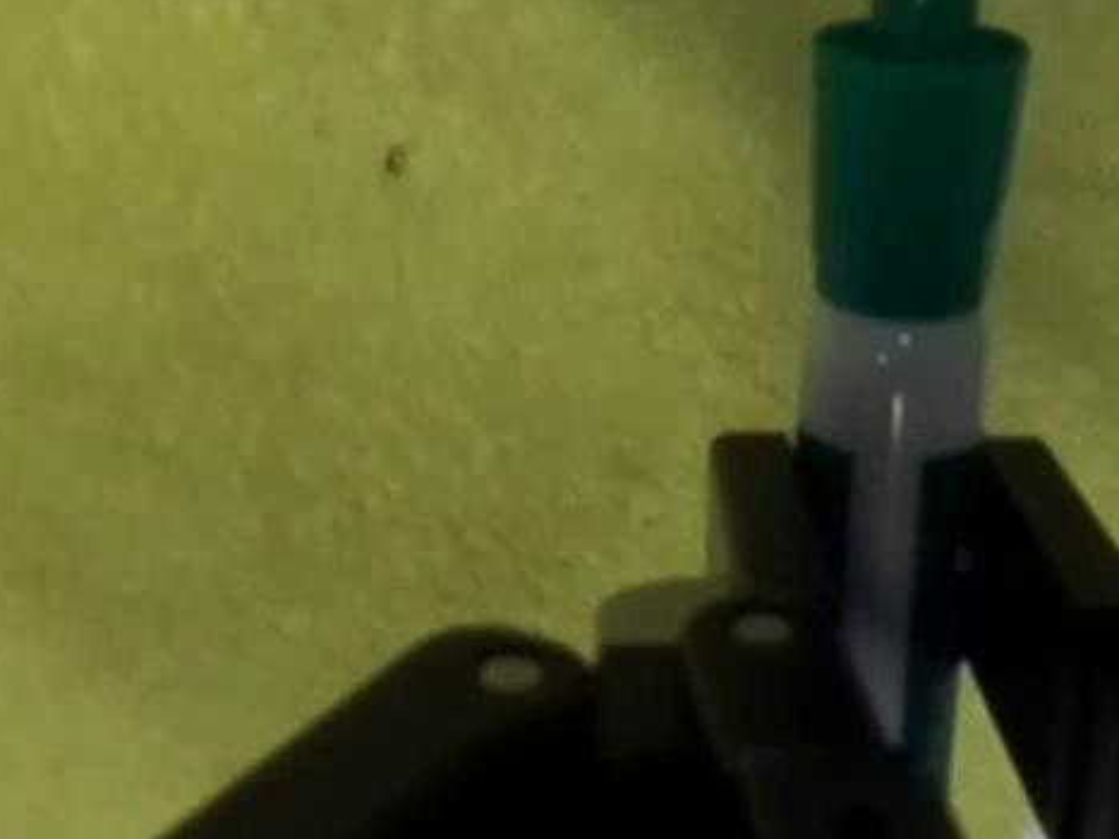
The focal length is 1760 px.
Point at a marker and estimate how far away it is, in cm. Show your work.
Location: (918, 70)
Endpoints: (806, 362), (982, 382)
Apparent size = √((982 − 806)² + (382 − 362)²) = 177 px
Actual size ≈ 1.6 cm
Distance from the camera = focal length × actual size / apparent size = 1760 × 1.6 / 177 = 15.9 cm
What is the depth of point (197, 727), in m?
0.270
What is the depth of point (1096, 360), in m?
0.266
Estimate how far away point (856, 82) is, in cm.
15.2
